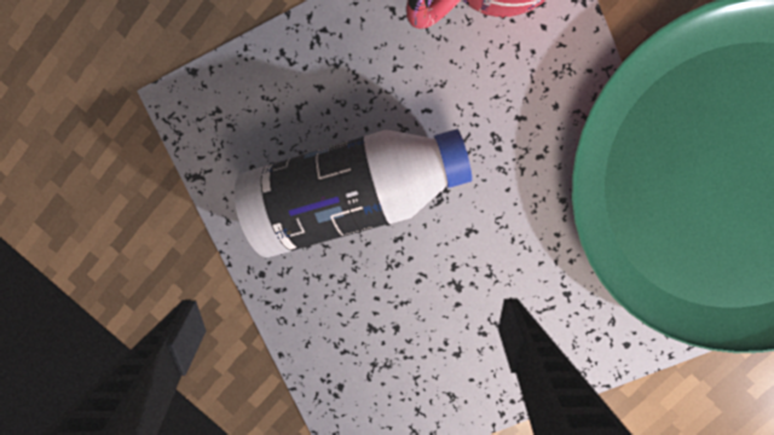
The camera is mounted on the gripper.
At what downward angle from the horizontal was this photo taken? 82°
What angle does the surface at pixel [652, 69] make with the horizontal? 21°
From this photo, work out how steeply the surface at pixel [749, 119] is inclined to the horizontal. 0°
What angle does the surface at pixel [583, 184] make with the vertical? 61°
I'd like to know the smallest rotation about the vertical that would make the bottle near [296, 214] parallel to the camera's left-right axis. 16°
